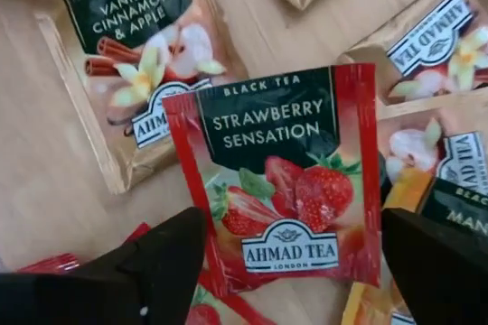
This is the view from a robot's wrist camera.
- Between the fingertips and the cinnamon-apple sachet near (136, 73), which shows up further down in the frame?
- The fingertips.
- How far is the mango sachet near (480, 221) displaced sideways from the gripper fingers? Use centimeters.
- 7.2 centimeters to the right.
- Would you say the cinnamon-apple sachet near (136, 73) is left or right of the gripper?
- Left.
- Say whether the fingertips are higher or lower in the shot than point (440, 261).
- Higher.
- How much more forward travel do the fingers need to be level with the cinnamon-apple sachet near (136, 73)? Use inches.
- 0.6 inches.
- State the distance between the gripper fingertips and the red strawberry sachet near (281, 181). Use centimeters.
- 2.3 centimeters.
